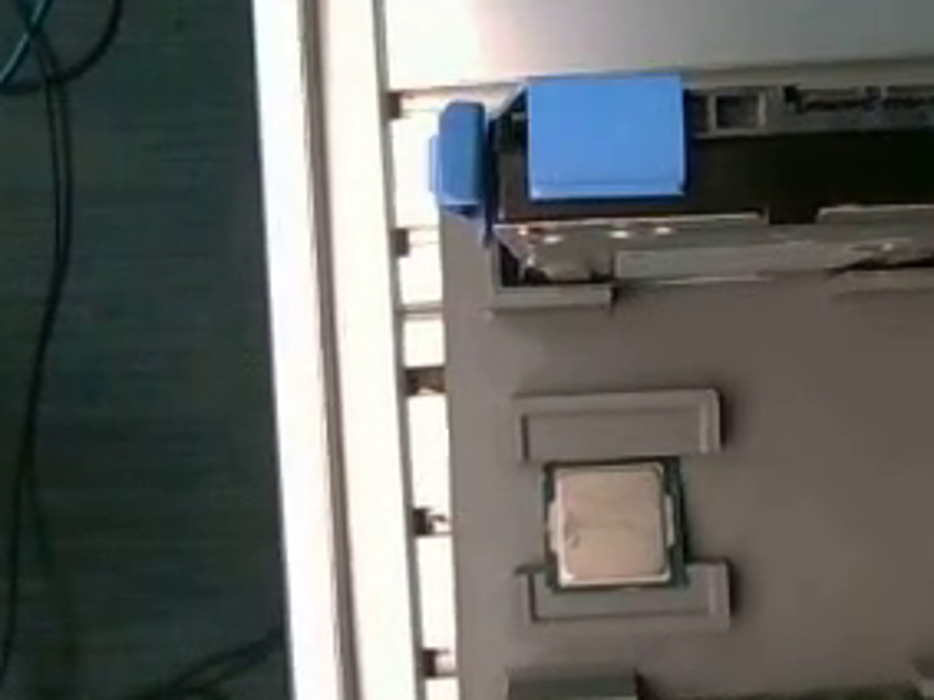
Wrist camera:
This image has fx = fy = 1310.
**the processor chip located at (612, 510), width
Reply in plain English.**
The true width of the processor chip located at (612, 510) is 3.3 cm.

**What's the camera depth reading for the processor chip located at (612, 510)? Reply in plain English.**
The distance from the camera to the processor chip located at (612, 510) comes out to 35.6 cm.

